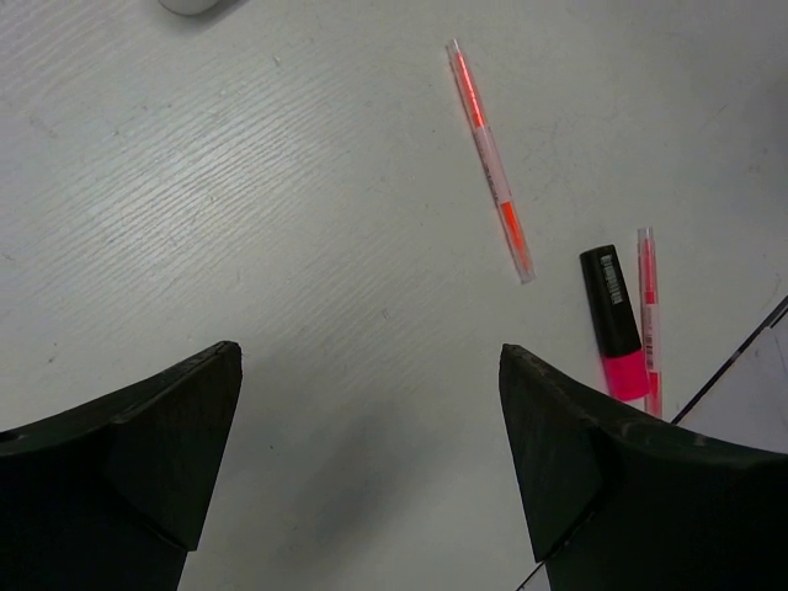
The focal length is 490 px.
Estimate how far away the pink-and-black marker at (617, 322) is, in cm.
30.6
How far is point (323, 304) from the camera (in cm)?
27.2
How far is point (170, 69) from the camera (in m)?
0.245
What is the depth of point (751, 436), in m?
0.372
